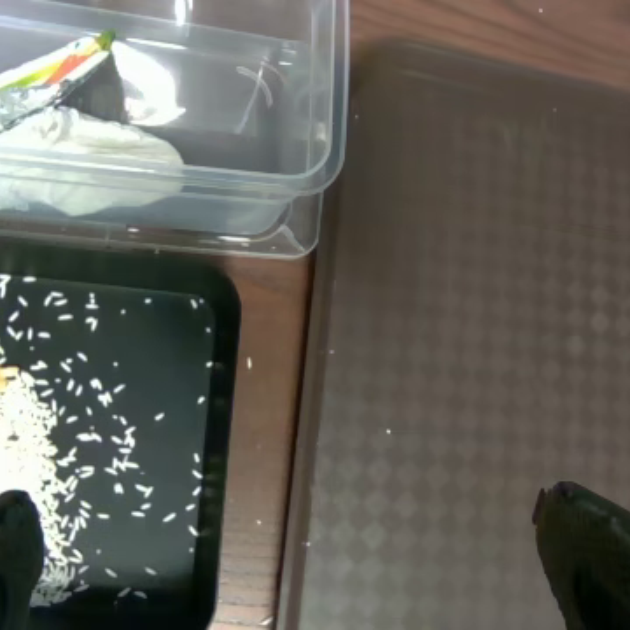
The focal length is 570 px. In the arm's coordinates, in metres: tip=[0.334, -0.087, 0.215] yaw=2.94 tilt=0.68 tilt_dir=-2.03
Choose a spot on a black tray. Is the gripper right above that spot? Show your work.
Black tray: at (165, 349)
Where the gripper would land: (198, 454)
Gap right in the image ≈ -0.020 m
Gap up in the image ≈ 0.056 m
Image right, in the arm's axes = (cos(yaw), sin(yaw)) = (cos(2.94), sin(2.94)) = (-0.980, 0.200)
Image up, in the arm's axes = (-sin(yaw), cos(yaw)) = (-0.200, -0.980)
Move = gap right × image right + gap up × image up = -0.020 × (-0.980, 0.200) + 0.056 × (-0.200, -0.980) = (0.008, -0.059) m
New position = tip + move = (0.334, -0.087) + (0.008, -0.059) = (0.342, -0.146) m
Distance to move = √(0.008² + (-0.059)²) = 0.060 m
Lined up (within 0.02 m)? 0.060 ≥ 0.02, so no
